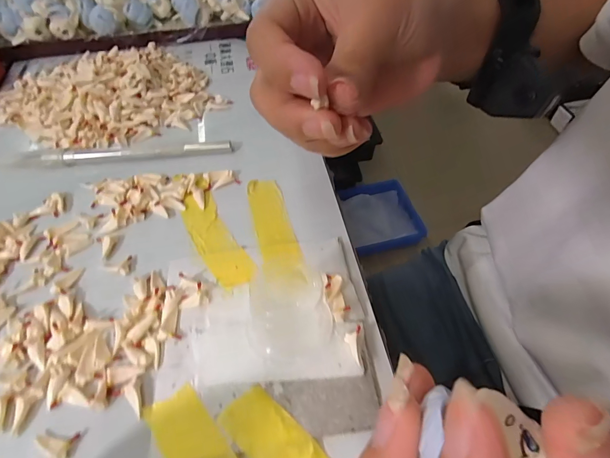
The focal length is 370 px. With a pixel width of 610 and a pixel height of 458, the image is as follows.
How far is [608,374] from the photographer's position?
0.654 feet

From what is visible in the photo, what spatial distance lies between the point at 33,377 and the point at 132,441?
5.6 cm

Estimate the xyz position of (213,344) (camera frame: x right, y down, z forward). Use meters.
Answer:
(-0.040, 0.050, 0.160)

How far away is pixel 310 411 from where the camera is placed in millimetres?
146

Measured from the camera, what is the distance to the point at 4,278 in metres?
0.188

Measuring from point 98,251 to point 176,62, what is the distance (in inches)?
7.31

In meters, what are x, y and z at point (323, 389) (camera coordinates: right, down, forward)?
(0.008, 0.066, 0.151)

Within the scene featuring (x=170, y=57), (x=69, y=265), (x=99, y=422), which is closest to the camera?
(x=99, y=422)

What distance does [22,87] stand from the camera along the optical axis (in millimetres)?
281

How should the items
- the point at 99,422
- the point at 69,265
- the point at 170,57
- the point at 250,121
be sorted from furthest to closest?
1. the point at 170,57
2. the point at 250,121
3. the point at 69,265
4. the point at 99,422

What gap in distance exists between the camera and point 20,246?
19.6cm

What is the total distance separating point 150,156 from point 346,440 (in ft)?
0.658

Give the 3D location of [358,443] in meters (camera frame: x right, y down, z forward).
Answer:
(0.021, 0.082, 0.141)

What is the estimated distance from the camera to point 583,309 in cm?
21.0

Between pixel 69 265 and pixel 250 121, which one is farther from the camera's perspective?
pixel 250 121

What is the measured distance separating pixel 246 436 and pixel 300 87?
131 millimetres

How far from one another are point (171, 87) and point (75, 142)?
7.9 cm

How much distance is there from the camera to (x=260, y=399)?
14.8 cm

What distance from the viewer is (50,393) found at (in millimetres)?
153

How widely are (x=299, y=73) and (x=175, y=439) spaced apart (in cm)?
14.2

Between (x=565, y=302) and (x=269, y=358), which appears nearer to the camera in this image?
(x=269, y=358)

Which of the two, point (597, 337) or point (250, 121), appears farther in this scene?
point (250, 121)

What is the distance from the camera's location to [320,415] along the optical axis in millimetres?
145
